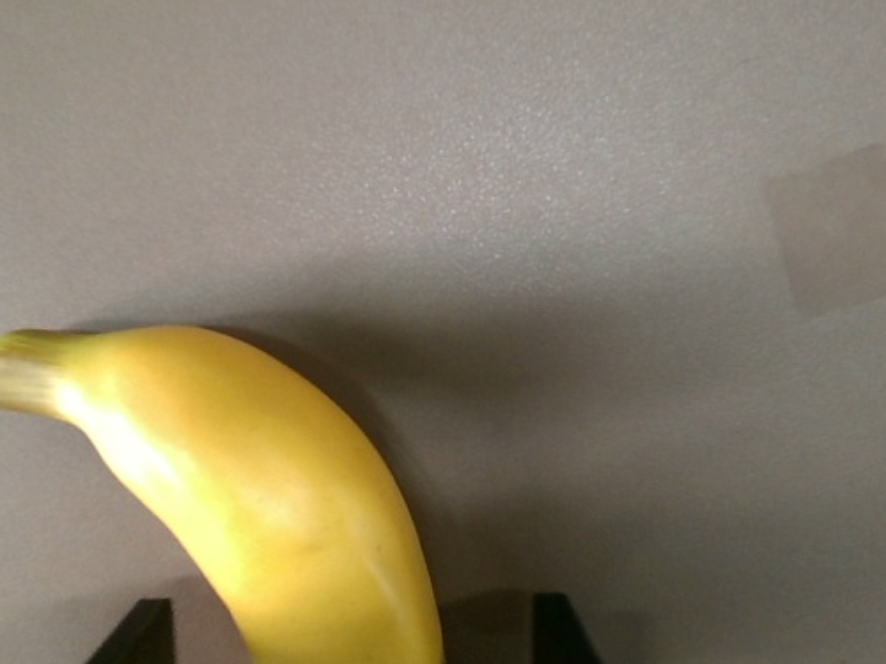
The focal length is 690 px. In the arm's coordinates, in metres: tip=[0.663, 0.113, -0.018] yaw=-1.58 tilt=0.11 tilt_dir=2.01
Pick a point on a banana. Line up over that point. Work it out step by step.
Banana: pixel (287, 530)
Spot straight below the gripper: (355, 617)
Error right in the image ≈ -0.005 m
Error up in the image ≈ 0.036 m
Image right, in the arm's axes = (cos(yaw), sin(yaw)) = (cos(-1.58), sin(-1.58)) = (-0.009, -1.000)
Image up, in the arm's axes = (-sin(yaw), cos(yaw)) = (1.000, -0.009)
Move = error right · image right + error up · image up = -0.005 · (-0.009, -1.000) + 0.036 · (1.000, -0.009) = (0.036, 0.005) m
New position = tip + move = (0.663, 0.113) + (0.036, 0.005) = (0.699, 0.118) m
Length of the move = √(0.036² + 0.005²) = 0.036 m
Lined up before moving (within 0.02 m)? 0.036 ≥ 0.02, so no
